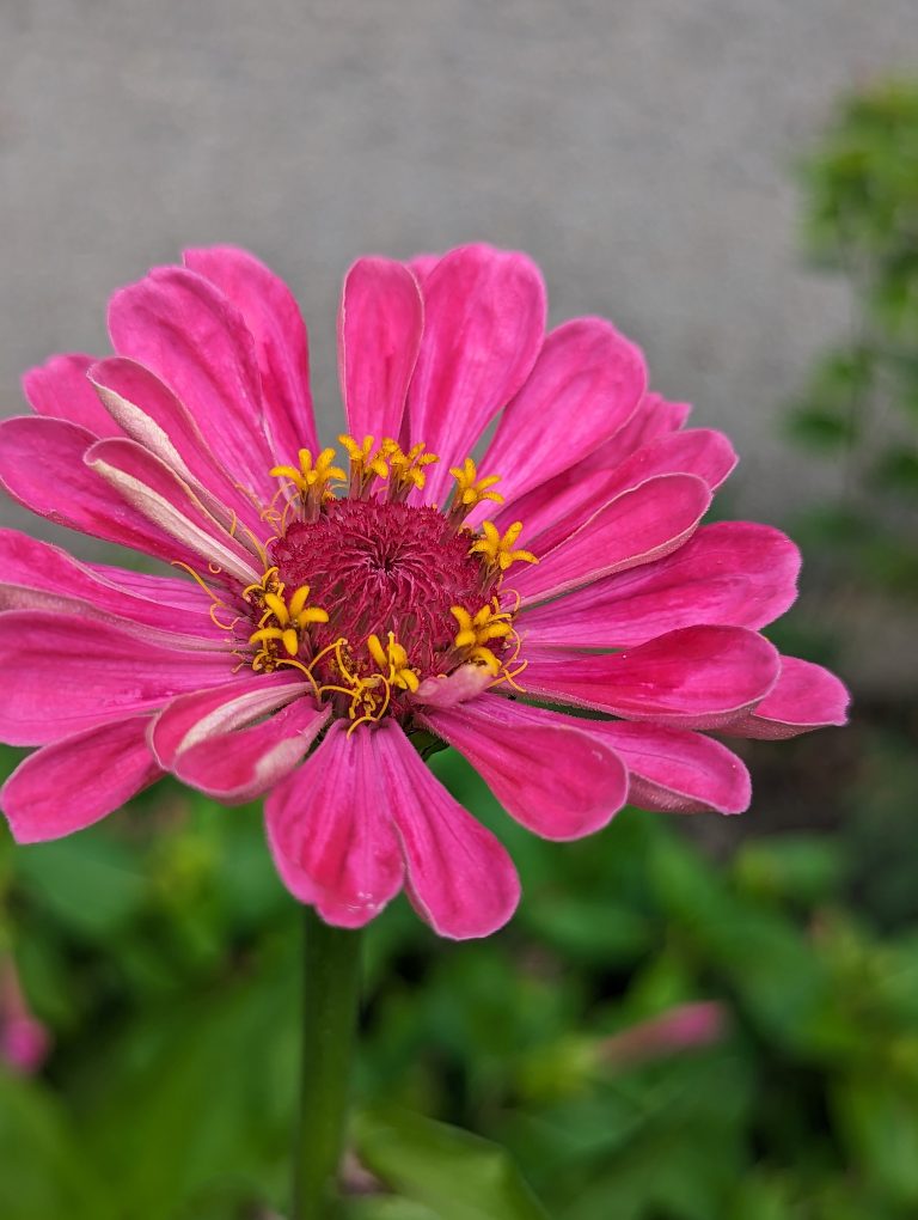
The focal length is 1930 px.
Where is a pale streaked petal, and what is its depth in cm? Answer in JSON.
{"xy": [444, 847], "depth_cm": 16.3}
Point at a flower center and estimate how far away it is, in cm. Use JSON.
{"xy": [380, 581], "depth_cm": 18.5}
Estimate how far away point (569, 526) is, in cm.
19.3
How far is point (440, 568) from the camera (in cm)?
19.0
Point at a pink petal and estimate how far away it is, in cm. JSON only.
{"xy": [678, 592], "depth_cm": 17.9}
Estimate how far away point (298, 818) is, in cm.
16.0
